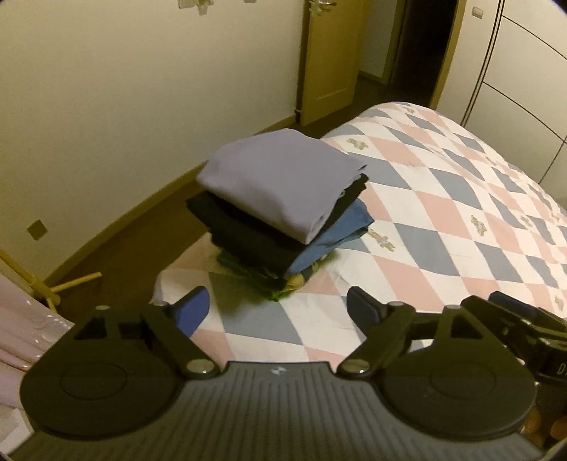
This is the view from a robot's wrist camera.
Distance from the spot at (363, 24) to the folded grey garment at (280, 180)? Use a full sentence. The spot at (363, 24) lies at a distance from the folded grey garment at (280, 180) of about 7.4 feet.
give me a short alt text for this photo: a pile of folded fabric on a checked bed, seen past black robot gripper parts.
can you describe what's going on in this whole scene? it's a room with a bed covered in a checked spread, with a stack of folded fabric sitting near its edge. black gripper parts show along the bottom and right side of the view. there's a plain pale wall on the left, a dark floor beside the bed and a yellowish door at the back.
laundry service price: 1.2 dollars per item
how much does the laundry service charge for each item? 1.2 dollars
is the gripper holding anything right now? no, the black gripper at the bottom looks empty.
Is the camera closer to the spot at (203, 381) than to the folded grey garment at (280, 180)? Reply YES or NO. YES
